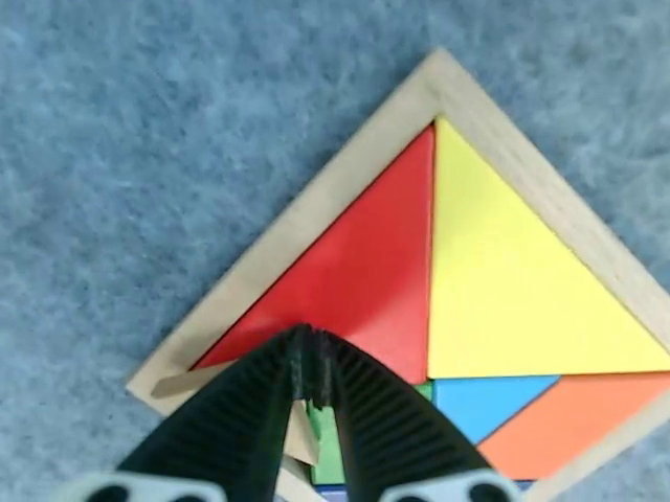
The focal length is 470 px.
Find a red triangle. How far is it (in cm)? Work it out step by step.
Location: (359, 281)
Endpoints: (313, 245), (426, 355)
Size in the image = √((426 − 313)² + (355 − 245)²) = 158 px
Real size ≈ 4.3 cm
Distance from the camera = focal length × real size / size in the image = 470 × 4.3 / 158 = 12.8 cm
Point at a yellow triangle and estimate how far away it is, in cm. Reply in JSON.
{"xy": [519, 307], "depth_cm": 12.2}
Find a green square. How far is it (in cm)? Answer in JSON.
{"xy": [329, 471], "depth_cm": 14.0}
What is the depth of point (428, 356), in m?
0.126
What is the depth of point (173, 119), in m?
0.115
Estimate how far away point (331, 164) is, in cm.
10.9
